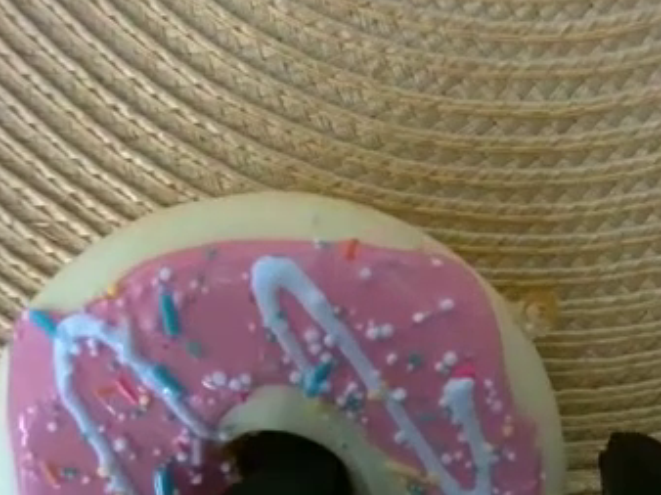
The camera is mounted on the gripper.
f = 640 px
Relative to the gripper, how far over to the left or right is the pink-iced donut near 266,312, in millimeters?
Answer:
Best guess: 28 millimeters left.
